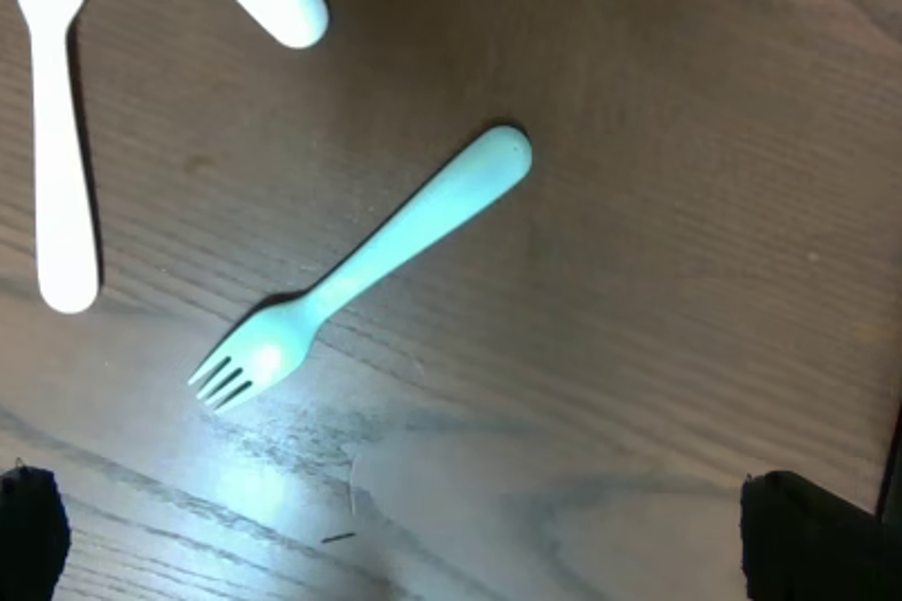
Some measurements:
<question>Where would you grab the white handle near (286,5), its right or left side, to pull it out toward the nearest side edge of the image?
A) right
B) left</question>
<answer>B</answer>
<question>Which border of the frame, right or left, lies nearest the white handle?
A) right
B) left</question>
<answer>B</answer>
